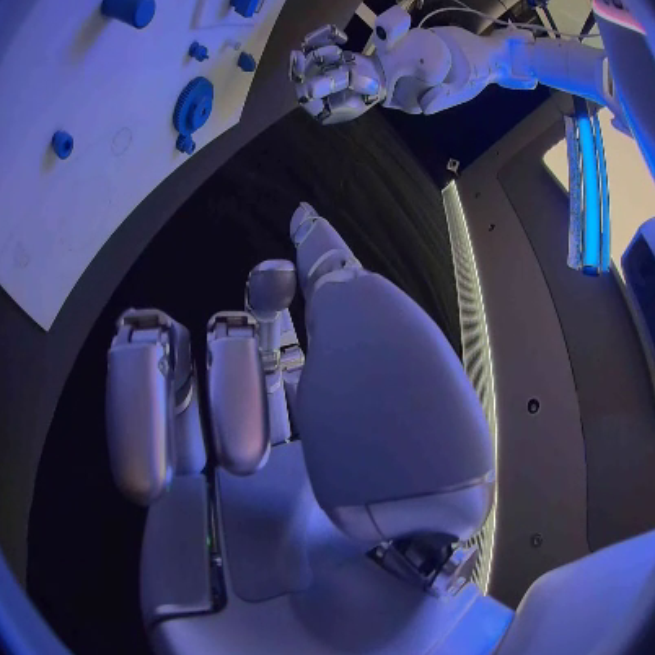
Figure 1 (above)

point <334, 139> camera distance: 120.7 centimeters.
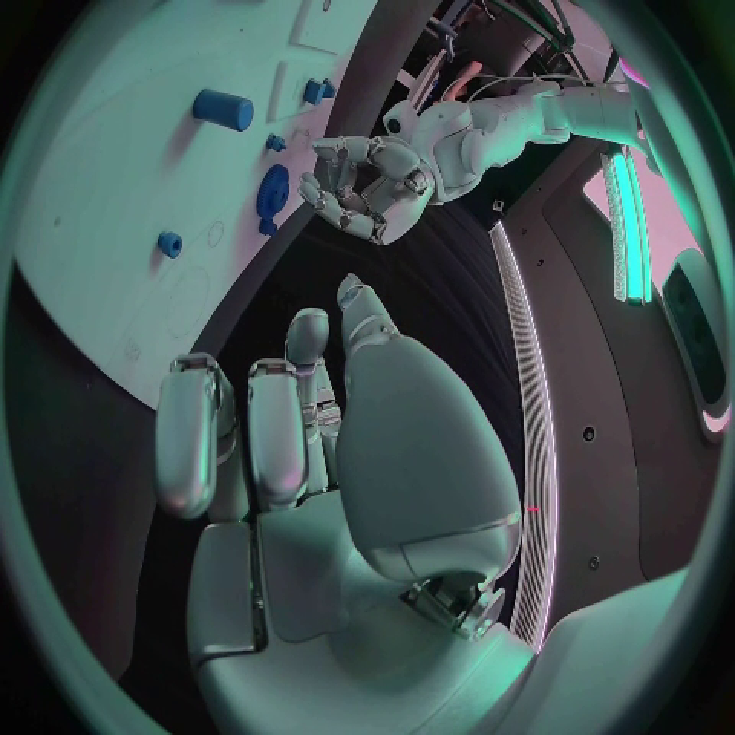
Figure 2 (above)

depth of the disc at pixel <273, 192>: 19.7 centimeters.
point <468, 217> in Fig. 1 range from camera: 204.4 centimeters.
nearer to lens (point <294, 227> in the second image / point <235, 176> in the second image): Point <235, 176> in the second image.
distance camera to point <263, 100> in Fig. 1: 33.8 centimeters.
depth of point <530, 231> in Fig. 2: 174.9 centimeters.
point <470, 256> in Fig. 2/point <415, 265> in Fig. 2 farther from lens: Point <470, 256> in Fig. 2.
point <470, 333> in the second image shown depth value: 114.4 centimeters.
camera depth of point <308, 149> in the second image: 23.7 centimeters.
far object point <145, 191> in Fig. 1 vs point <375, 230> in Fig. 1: Point <375, 230> in Fig. 1.
